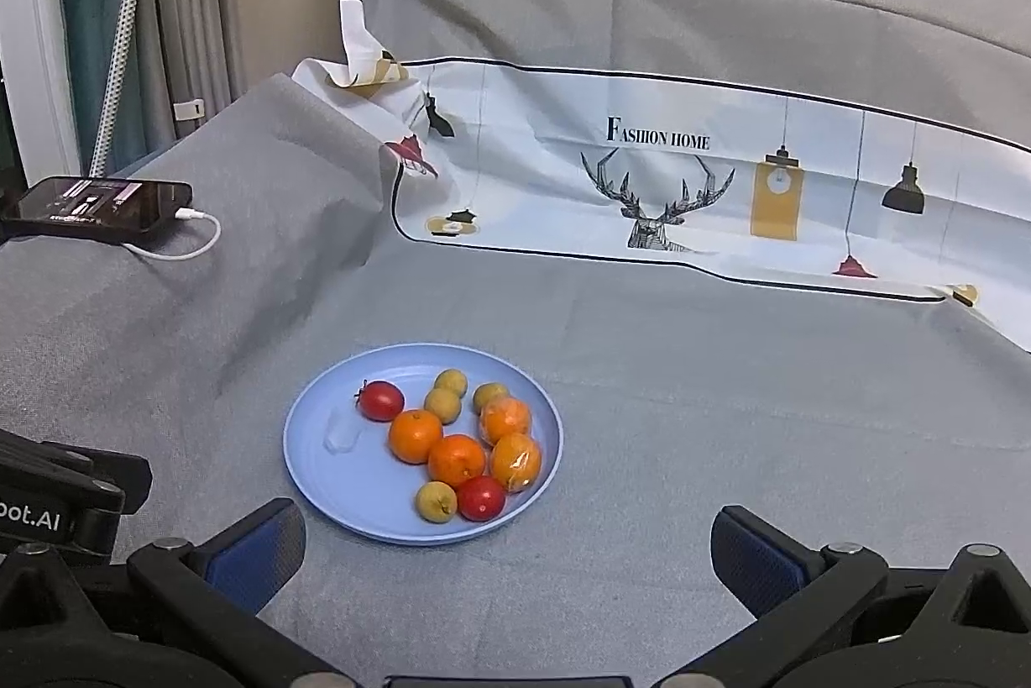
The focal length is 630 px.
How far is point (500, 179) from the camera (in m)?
0.77
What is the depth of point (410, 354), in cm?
50.7
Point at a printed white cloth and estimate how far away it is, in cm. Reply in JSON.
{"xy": [725, 191], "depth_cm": 71.6}
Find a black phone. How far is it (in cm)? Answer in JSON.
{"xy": [96, 206], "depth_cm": 39.2}
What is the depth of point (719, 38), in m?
0.64
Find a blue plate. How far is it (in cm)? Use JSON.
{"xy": [339, 494], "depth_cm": 40.8}
